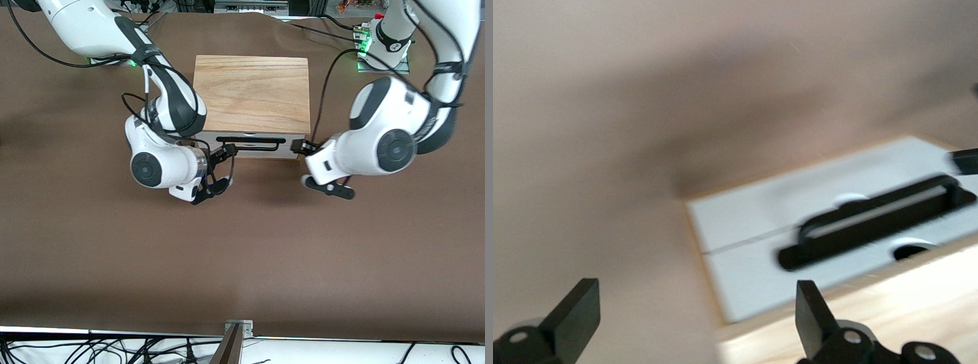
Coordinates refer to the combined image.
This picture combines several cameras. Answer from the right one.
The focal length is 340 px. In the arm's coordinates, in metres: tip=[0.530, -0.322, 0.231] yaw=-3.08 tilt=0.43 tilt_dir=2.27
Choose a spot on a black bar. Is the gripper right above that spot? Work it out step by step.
Black bar: at (877, 219)
Spot straight below the gripper: (653, 133)
Offset right in the image ≈ 0.179 m
Offset up in the image ≈ -0.050 m
Image right, in the arm's axes = (cos(yaw), sin(yaw)) = (cos(-3.08), sin(-3.08)) = (-0.998, -0.062)
Image up, in the arm's axes = (-sin(yaw), cos(yaw)) = (0.062, -0.998)
Move = offset right * image right + offset up * image up = 0.179 * (-0.998, -0.062) + (-0.050) * (0.062, -0.998) = (-0.182, 0.039) m
Goal = tip + move = (0.530, -0.322) + (-0.182, 0.039) = (0.348, -0.283) m
Distance to move = sqrt((-0.182)^2 + 0.039^2) = 0.186 m
Lined up (within 0.02 m)? 0.186 >= 0.02, so no
